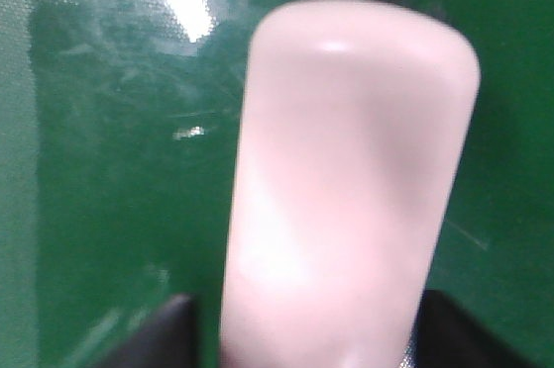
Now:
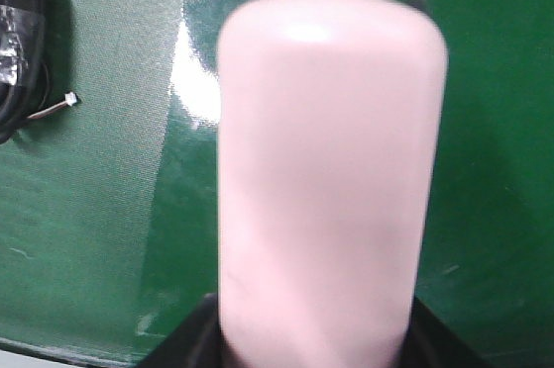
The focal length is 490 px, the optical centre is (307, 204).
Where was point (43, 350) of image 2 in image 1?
out of view
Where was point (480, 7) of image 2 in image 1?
[548, 177]
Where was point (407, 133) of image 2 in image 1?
moved
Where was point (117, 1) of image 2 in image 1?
out of view
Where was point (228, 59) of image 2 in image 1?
moved
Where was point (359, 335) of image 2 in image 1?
moved
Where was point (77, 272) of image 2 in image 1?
out of view
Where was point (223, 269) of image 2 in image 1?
moved
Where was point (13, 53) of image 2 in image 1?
out of view
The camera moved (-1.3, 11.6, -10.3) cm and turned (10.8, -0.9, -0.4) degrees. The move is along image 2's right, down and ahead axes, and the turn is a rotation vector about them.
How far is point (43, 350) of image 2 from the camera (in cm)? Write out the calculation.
Same point in image 1: out of view, so can't triangulate
Depth by eye ≈ 28.2 cm
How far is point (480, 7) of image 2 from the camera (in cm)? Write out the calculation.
Same point in image 1: (548, 177)
Lens distortion: small
Without the rotation = (548, 177) rotated by (-10.8, 0.9, 0.4) degrees = (559, 272)
Shift in y = 272 - 7 = 265 px
Pixels from centre = 272 - 204 = 68 px
Depth = (focal length · move down - pixels from centre · move ahead) / shift = (490 · 11.6 - 68 · (-10.3)) / 265 = (5684 - (-700.4)) / 265 = 6384.4 / 265 = 24.1 cm
